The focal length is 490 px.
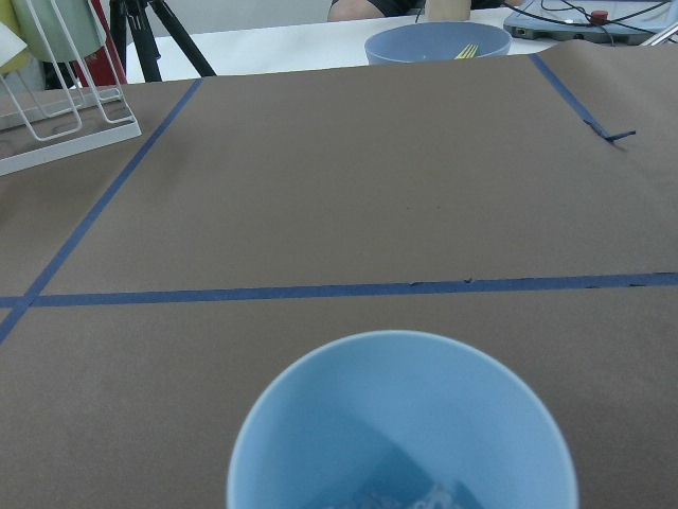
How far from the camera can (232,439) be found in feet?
0.71

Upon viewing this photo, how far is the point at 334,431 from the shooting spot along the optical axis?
0.499 ft

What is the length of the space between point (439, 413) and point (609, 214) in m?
0.23

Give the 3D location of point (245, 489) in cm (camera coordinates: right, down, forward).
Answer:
(-2.3, 5.6, 11.9)

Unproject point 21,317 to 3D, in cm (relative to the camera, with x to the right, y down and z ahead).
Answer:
(-19.0, 3.6, 29.3)

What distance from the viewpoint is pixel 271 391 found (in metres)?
0.13

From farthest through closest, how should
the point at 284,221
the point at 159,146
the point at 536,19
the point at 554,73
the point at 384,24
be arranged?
1. the point at 384,24
2. the point at 536,19
3. the point at 554,73
4. the point at 159,146
5. the point at 284,221

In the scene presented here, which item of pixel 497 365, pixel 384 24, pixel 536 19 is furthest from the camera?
pixel 384 24

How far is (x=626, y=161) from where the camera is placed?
0.37m

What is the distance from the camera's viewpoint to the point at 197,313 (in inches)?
11.09

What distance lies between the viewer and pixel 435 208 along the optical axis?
34.4 centimetres

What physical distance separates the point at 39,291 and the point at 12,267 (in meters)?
0.04

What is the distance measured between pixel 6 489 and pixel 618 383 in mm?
270

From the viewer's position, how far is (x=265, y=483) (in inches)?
5.08

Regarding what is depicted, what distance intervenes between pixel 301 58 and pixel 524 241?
798mm

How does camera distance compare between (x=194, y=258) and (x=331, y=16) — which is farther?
(x=331, y=16)

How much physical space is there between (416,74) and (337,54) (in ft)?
1.55

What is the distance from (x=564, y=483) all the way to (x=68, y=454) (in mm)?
205

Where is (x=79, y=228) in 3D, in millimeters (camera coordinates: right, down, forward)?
(-192, -21, 364)

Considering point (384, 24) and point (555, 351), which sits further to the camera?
point (384, 24)

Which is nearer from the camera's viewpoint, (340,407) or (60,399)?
(340,407)

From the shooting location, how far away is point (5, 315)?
295 mm

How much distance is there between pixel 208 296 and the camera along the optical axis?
0.29m
